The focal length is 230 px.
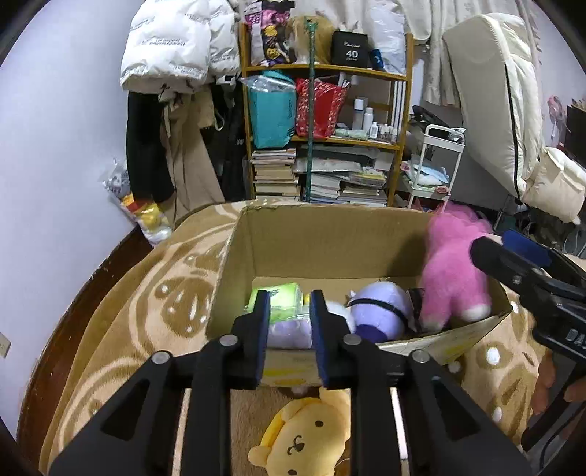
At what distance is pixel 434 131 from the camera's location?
0.65 m

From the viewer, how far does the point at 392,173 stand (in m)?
0.96

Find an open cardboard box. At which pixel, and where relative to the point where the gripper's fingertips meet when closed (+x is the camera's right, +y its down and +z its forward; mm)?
[322,241], offset (36, -32, 115)

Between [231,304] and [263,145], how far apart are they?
848 millimetres

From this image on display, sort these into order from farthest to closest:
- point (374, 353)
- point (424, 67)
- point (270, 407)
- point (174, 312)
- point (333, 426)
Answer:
1. point (424, 67)
2. point (174, 312)
3. point (270, 407)
4. point (333, 426)
5. point (374, 353)

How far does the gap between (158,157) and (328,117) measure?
2.284 ft

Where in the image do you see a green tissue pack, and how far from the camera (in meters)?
[282, 296], 0.224 meters

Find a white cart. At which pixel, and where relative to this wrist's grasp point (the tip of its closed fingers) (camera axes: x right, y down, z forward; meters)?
(436, 164), offset (0.693, -0.386, 0.733)

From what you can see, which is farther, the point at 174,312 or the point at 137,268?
the point at 137,268

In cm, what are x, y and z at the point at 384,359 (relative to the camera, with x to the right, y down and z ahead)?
(3.5, 4.4, 6.9)

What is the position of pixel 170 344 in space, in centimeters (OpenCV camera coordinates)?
(-14.3, 12.6, 22.3)

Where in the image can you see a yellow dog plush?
[304, 436]

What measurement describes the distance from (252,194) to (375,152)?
0.62 m

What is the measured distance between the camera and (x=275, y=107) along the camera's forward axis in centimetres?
76.0

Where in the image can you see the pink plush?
[454,278]

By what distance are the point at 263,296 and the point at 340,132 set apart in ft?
3.14

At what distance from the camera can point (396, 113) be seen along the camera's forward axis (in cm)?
90.1

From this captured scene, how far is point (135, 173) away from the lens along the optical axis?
71.0 cm

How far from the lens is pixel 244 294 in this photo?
0.728 ft

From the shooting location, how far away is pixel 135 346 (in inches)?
8.28

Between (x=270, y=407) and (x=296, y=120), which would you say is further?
(x=296, y=120)

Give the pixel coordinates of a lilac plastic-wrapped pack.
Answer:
(289, 331)

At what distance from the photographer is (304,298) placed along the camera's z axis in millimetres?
246
